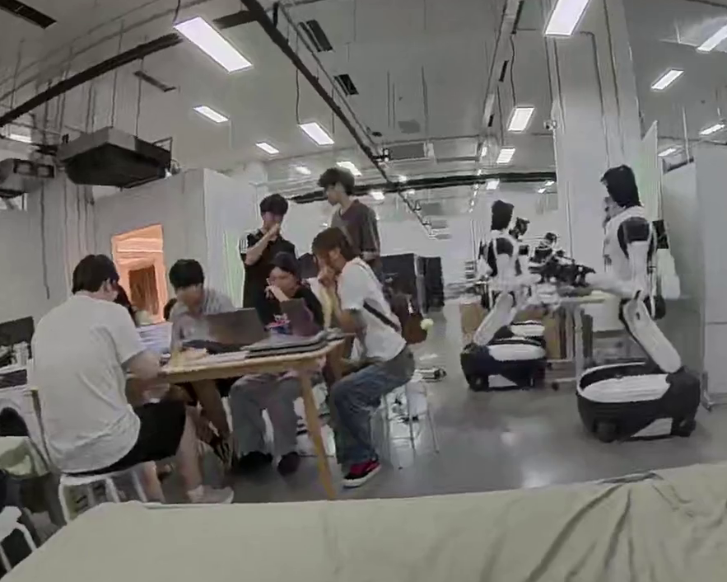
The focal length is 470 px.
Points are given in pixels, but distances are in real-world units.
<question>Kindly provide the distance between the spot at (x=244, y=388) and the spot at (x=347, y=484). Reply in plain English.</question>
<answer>The spot at (x=347, y=484) lies at a distance from the spot at (x=244, y=388) of about 0.85 m.</answer>
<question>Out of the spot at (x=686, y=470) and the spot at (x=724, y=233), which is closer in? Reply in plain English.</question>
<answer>When the spot at (x=686, y=470) and the spot at (x=724, y=233) are compared by distance to the camera, the closer is the spot at (x=686, y=470).</answer>
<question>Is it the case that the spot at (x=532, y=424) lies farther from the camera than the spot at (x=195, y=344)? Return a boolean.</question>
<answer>true</answer>
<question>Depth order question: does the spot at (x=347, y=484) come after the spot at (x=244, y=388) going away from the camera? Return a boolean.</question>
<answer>false</answer>
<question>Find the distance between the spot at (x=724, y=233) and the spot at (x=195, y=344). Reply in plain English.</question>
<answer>As the crow flies, the spot at (x=724, y=233) to the spot at (x=195, y=344) is 3.21 m.</answer>
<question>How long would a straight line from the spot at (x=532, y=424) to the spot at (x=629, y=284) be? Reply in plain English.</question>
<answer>A straight line from the spot at (x=532, y=424) to the spot at (x=629, y=284) would be 1.16 m long.</answer>
